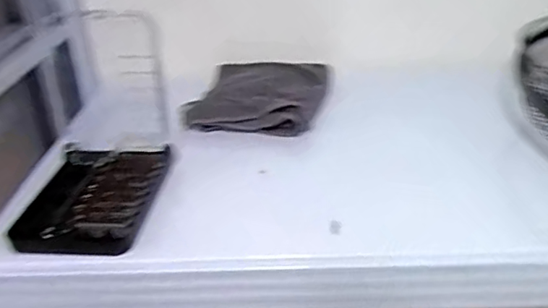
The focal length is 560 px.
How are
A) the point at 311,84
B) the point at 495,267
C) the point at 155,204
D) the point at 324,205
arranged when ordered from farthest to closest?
the point at 311,84 > the point at 324,205 > the point at 155,204 > the point at 495,267

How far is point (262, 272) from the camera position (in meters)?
0.445

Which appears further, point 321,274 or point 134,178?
point 134,178

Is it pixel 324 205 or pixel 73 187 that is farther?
pixel 324 205

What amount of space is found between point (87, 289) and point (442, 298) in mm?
291

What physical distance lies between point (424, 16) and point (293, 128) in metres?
0.254

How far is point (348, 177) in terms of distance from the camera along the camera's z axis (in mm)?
602

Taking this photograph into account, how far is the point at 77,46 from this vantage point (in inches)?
29.51

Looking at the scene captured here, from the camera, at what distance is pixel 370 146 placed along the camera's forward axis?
624mm

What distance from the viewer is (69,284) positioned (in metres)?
0.458

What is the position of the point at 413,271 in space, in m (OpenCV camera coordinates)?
(0.111, 0.093, 0.443)

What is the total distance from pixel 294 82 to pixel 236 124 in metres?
0.104

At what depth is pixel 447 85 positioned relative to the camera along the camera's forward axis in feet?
2.155

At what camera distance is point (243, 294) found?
0.457 meters

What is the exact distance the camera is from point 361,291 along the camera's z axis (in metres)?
0.452

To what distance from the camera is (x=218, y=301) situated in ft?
1.518

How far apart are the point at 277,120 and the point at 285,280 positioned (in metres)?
0.231

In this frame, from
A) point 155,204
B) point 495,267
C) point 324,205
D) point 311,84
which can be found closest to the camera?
point 495,267

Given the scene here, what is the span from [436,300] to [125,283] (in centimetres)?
25.4

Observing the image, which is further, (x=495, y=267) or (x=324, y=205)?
(x=324, y=205)

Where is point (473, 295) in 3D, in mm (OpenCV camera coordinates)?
(163, 116, 455)

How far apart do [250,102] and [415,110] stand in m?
0.193

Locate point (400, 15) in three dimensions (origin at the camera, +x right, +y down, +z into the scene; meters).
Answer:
(0.169, -0.184, 0.741)
